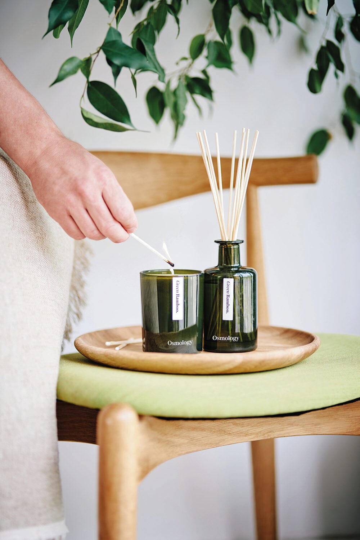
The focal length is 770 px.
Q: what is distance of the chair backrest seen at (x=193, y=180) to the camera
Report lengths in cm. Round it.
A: From the lens, the chair backrest seen at (x=193, y=180) is about 139 cm away.
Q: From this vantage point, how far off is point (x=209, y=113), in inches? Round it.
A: In camera coordinates, point (x=209, y=113) has a depth of 62 in.
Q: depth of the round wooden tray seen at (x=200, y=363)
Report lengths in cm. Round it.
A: The depth of the round wooden tray seen at (x=200, y=363) is 90 cm.
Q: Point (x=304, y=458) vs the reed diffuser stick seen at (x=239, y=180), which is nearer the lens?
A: Comparing point (x=304, y=458) with the reed diffuser stick seen at (x=239, y=180), the nearer to the camera is the reed diffuser stick seen at (x=239, y=180).
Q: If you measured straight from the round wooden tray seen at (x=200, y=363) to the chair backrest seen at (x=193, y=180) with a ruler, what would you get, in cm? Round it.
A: The segment joining the round wooden tray seen at (x=200, y=363) and the chair backrest seen at (x=193, y=180) has a length of 56 cm.
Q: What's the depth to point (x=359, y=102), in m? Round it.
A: From the lens, point (x=359, y=102) is about 1.54 m away.
